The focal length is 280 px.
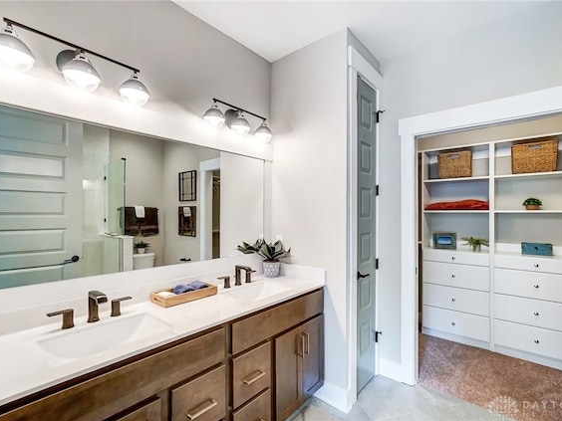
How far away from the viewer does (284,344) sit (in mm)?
1732

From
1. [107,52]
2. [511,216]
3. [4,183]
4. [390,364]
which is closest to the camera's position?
[4,183]

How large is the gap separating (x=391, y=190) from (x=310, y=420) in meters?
1.80

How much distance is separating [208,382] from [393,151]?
2.11 metres

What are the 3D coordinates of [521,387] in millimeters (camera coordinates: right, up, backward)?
(1887, -1392, -2219)

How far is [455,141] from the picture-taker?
317 centimetres

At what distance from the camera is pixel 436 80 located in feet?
7.21

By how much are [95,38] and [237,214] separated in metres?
1.38

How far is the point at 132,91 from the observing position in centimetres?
150

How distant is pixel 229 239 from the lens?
2.21 meters

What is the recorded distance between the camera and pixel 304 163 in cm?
225

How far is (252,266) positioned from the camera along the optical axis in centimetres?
232

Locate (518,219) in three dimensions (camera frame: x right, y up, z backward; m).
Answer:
(2.50, -0.09, -2.97)

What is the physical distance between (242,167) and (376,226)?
1.24 m

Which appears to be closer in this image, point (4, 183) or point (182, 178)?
point (4, 183)

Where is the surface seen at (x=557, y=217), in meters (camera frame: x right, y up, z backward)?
(2.70, -0.07, -2.77)

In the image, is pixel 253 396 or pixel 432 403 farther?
pixel 432 403

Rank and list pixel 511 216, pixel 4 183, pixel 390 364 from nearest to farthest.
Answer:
pixel 4 183 < pixel 390 364 < pixel 511 216

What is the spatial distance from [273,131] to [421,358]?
8.29ft

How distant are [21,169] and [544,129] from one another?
13.2ft

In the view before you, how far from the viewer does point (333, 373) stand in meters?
2.07

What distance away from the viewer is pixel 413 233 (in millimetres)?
2265
